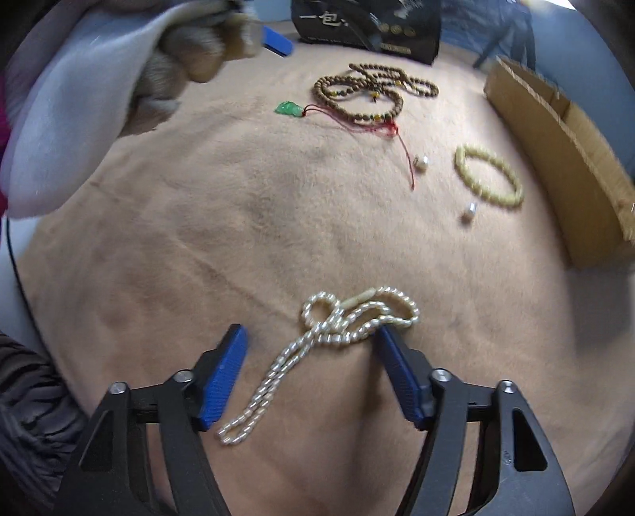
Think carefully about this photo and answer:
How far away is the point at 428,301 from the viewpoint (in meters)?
0.12

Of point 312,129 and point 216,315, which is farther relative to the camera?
point 312,129

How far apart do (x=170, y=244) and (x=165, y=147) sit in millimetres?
126

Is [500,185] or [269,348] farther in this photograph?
[500,185]

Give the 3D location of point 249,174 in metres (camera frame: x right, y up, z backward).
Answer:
(-0.046, 0.065, -0.165)

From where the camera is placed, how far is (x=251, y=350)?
12.0 cm

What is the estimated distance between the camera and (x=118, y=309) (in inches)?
5.45

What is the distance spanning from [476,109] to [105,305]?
401 millimetres

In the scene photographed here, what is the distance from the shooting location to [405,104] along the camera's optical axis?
0.607 ft

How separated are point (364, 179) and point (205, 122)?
0.18 metres

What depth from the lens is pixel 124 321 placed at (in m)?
0.13

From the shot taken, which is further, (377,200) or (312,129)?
(312,129)

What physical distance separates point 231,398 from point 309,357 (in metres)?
0.05

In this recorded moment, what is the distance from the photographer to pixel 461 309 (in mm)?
115

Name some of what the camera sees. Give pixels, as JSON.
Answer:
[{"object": "pearl necklace", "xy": [341, 321]}]

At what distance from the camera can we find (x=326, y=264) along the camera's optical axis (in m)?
0.13

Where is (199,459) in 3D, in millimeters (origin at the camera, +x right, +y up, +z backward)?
(-28, -48, -41)

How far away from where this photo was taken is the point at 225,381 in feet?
0.28
